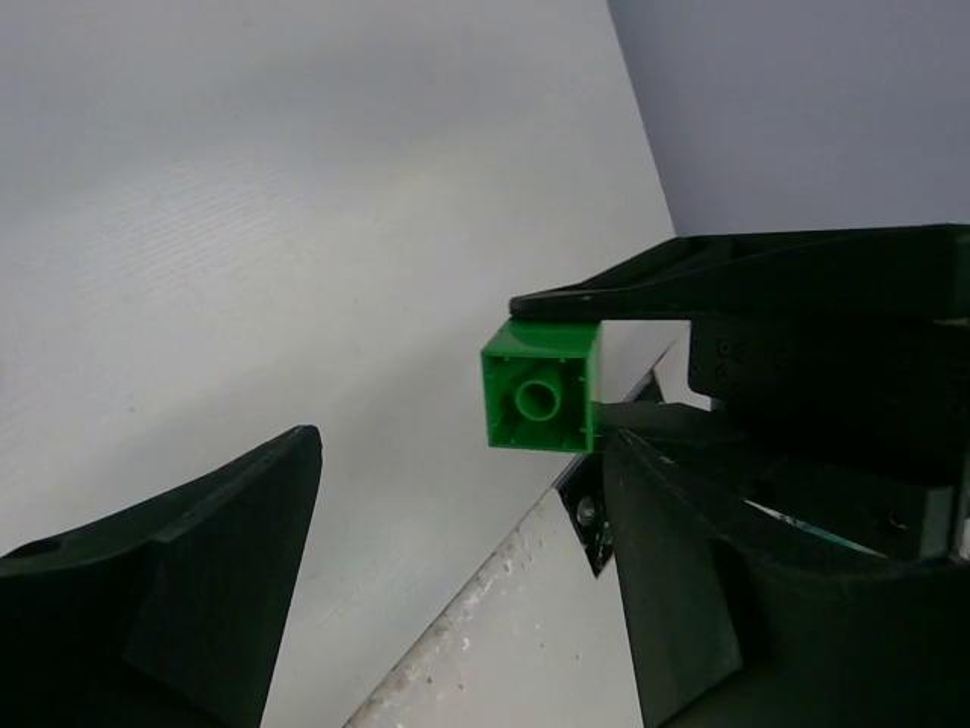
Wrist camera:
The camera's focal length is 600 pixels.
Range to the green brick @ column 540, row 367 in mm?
About 171 mm
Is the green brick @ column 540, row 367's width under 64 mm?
Yes
